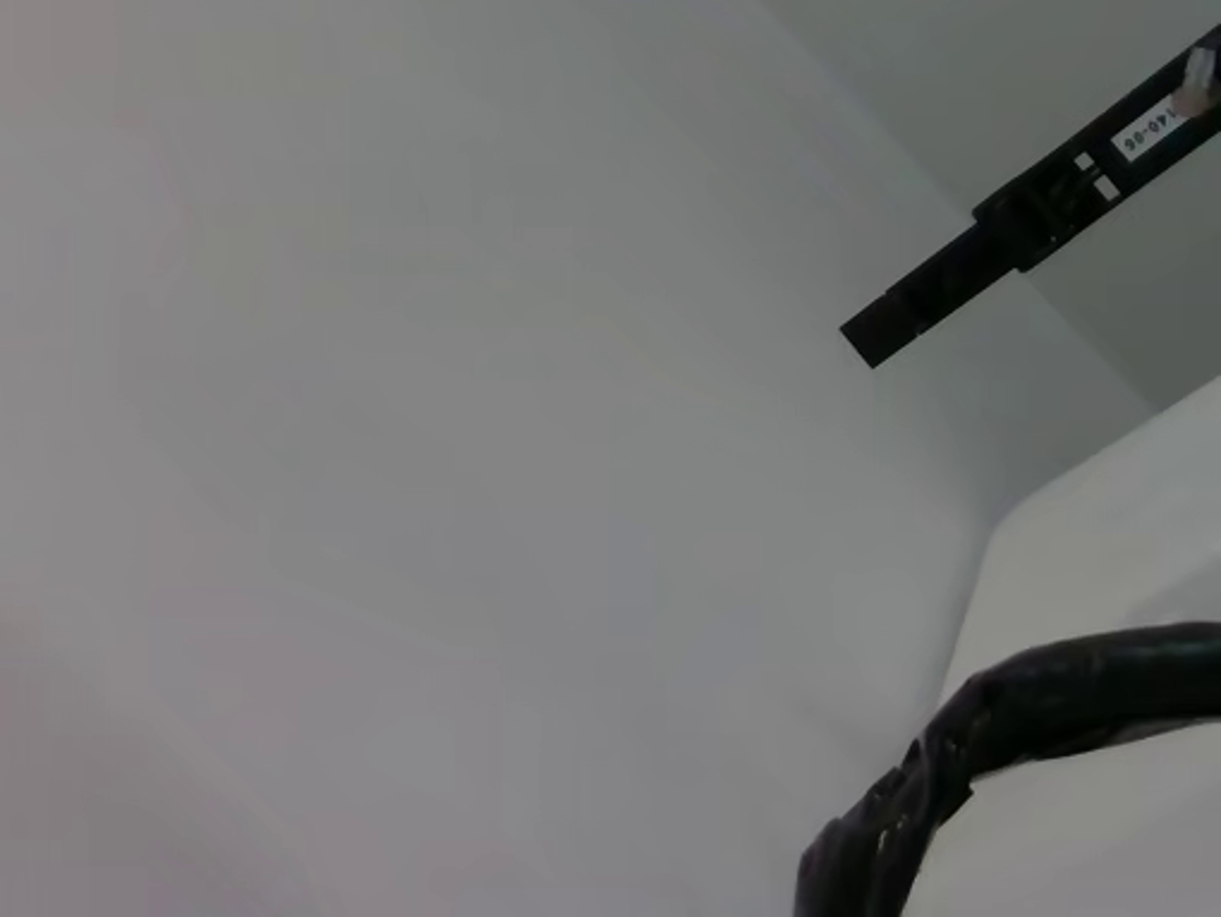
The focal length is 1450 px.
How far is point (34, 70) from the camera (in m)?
0.54
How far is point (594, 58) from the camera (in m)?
0.81
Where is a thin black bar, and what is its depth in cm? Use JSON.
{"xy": [1033, 223], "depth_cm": 71.3}
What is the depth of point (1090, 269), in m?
0.98
